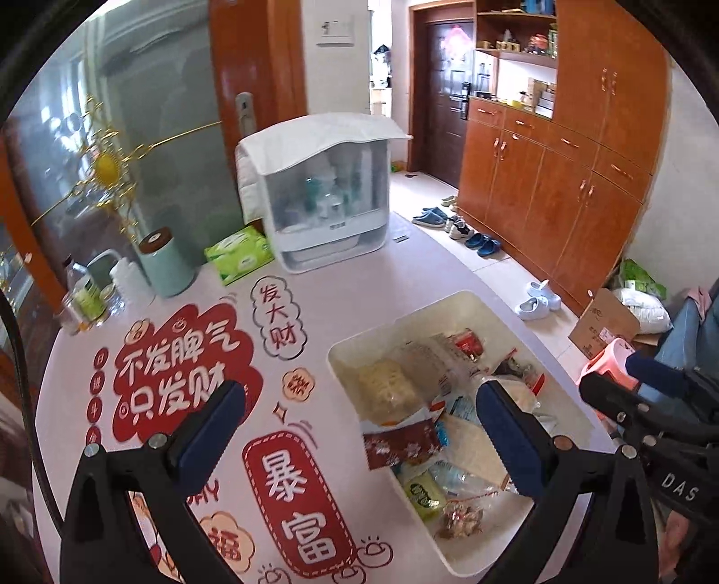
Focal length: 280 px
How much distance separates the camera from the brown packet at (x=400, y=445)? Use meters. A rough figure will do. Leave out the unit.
0.23
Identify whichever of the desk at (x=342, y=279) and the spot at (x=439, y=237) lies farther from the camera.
spot at (x=439, y=237)
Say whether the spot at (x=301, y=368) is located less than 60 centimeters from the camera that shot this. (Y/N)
Y
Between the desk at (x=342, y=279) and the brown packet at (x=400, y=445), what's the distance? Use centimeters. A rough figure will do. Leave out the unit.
36
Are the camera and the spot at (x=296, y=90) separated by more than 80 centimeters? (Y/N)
N
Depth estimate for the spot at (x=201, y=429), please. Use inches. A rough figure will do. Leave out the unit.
3
